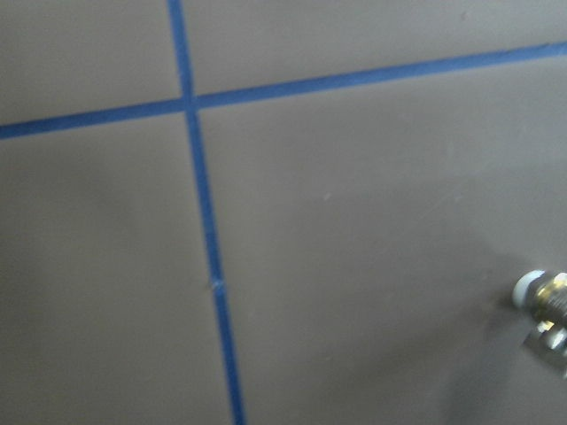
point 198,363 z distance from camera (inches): 12.4
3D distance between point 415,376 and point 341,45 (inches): 10.1
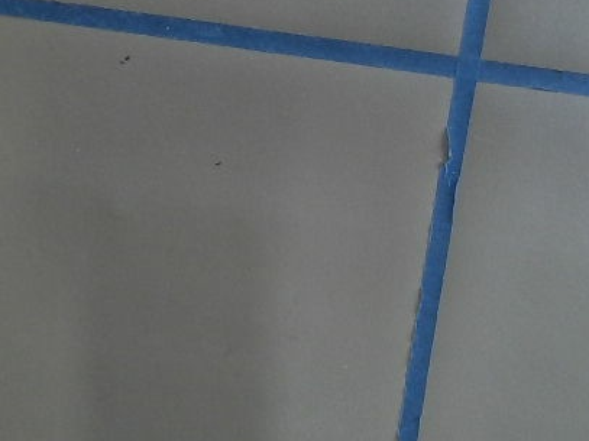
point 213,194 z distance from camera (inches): 12.7
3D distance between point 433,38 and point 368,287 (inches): 4.8
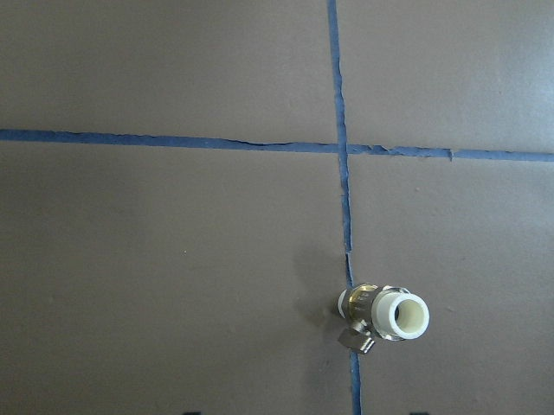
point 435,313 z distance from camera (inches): 15.9
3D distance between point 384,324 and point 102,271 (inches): 9.1
